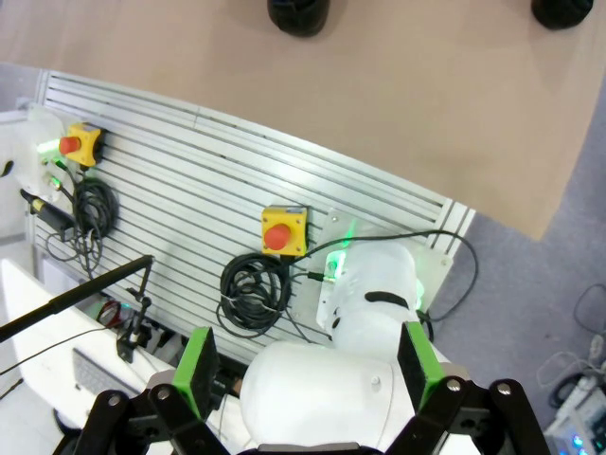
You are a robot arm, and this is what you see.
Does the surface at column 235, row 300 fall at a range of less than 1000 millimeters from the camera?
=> Yep
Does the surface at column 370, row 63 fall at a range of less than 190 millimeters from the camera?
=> Nope
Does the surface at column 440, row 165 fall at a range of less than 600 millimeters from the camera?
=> Yep
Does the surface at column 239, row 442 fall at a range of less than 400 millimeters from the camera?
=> Nope
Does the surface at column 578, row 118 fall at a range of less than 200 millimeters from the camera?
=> Nope
